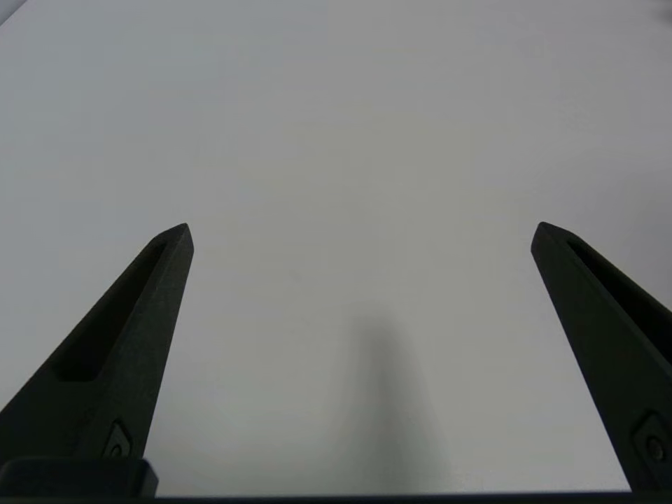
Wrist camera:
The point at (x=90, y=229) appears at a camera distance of 261 millimetres.
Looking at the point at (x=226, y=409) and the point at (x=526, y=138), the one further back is the point at (x=526, y=138).
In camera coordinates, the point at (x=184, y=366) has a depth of 201 millimetres.
